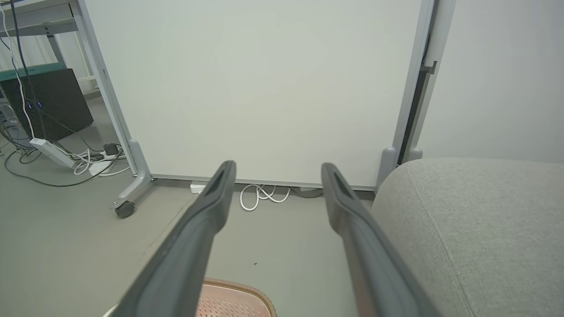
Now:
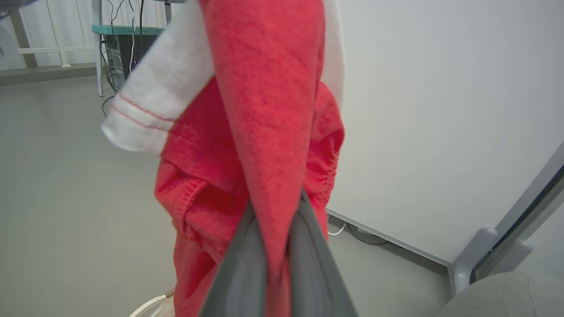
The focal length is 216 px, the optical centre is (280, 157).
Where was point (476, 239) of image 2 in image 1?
[383, 159]
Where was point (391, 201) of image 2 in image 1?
[313, 154]
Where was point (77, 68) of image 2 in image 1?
out of view
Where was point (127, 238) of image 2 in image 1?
[77, 278]
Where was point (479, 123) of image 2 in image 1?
[350, 67]
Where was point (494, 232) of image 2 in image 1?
[393, 149]
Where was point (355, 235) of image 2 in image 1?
[300, 195]
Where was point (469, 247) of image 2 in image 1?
[381, 168]
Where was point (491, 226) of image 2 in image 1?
[389, 145]
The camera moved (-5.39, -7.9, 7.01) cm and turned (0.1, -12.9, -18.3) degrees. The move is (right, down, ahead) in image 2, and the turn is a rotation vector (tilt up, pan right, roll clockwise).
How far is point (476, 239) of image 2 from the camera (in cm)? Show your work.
Same point in image 1: (383, 159)
Lens distortion: too large to triangulate
Estimated depth ≈ 55.8 cm
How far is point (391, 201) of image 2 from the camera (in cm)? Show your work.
Same point in image 1: (313, 154)
Lens distortion: small
With the camera's turn undone = (313, 154) rotated by (-0.1, 12.9, 18.3) degrees = (364, 173)
Disparity in y = 173 − 201 = -28 px
Pixels from centre = 173 − 157 = 16 px
Depth = (focal length × move down − pixels from centre × move ahead) ÷ disparity = (216 × (-7.9) − 16 × 7.01) ÷ (-28) = (-1706.4 − 112.16) ÷ (-28) = -1818.56 ÷ (-28) = 64.9 cm
